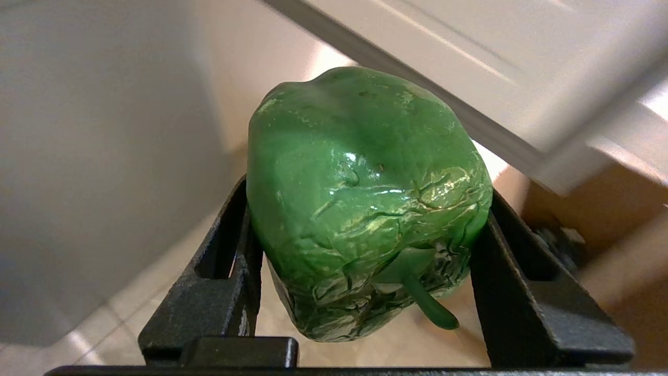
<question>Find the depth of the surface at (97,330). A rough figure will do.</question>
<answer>Looks like 83 centimetres.</answer>
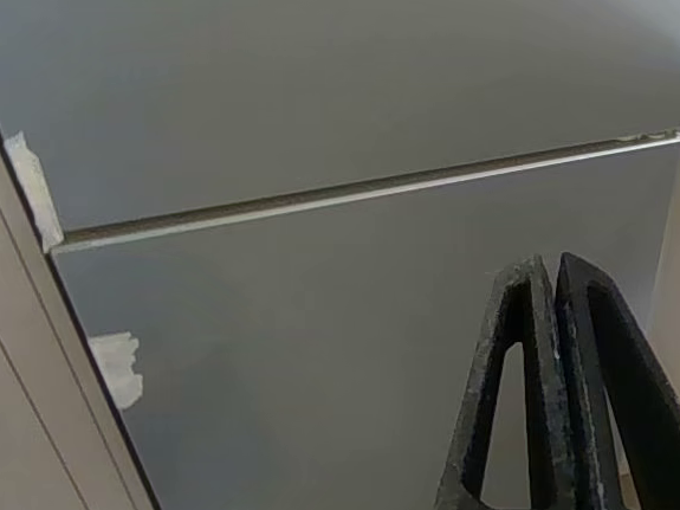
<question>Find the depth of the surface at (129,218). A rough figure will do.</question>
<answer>Looks like 68 centimetres.</answer>
